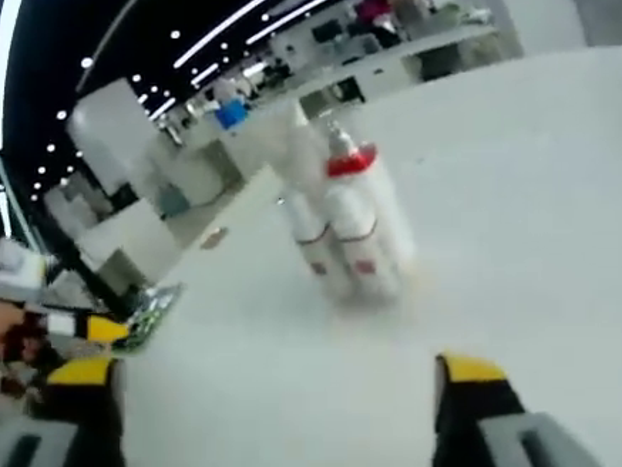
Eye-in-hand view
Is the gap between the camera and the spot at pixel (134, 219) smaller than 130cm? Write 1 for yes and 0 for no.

0

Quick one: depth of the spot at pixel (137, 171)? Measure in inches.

about 149.7in

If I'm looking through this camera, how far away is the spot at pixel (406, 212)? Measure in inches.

about 13.8in

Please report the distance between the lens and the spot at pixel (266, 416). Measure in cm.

about 21.1cm

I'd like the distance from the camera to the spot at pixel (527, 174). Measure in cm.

about 28.6cm

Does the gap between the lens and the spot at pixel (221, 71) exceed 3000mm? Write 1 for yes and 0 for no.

1

